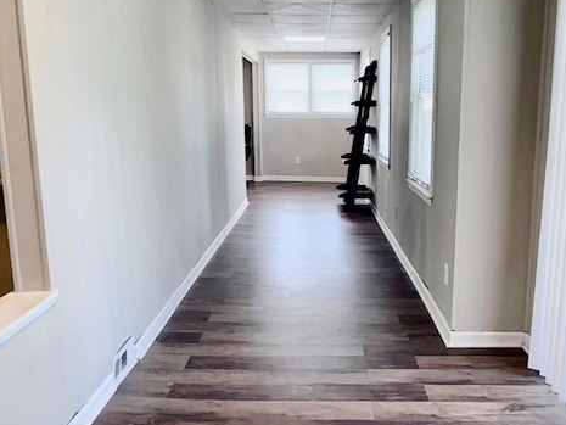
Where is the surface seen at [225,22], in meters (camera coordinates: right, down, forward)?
(-0.58, -1.94, 5.17)

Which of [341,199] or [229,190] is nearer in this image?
[229,190]

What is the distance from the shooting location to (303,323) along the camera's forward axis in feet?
10.4

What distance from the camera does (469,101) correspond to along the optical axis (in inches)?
98.8

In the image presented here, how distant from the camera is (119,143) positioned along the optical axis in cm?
249

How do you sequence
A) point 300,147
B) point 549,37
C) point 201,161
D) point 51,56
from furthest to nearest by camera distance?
point 300,147 > point 201,161 > point 549,37 > point 51,56

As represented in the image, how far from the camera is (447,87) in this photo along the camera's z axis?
2.82 metres

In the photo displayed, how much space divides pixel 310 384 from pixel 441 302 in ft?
3.32

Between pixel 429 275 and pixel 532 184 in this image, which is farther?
pixel 429 275

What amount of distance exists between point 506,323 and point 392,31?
3123 mm

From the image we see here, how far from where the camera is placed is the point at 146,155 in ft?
9.38

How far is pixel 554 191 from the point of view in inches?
88.1

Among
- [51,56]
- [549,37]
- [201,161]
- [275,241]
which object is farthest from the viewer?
[275,241]

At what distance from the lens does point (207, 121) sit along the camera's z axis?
437 centimetres

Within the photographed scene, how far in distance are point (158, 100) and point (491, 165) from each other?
6.32ft

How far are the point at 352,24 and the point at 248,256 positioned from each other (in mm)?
2902

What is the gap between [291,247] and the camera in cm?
489

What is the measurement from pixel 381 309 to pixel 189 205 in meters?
1.59

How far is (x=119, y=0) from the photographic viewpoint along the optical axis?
8.08 ft

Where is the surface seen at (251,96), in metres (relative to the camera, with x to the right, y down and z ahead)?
(-0.56, -2.08, 9.11)

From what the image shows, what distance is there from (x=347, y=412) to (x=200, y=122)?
8.62 feet

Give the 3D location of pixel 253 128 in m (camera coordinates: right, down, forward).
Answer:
(-0.52, -1.51, 9.14)

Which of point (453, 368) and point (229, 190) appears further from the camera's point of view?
point (229, 190)
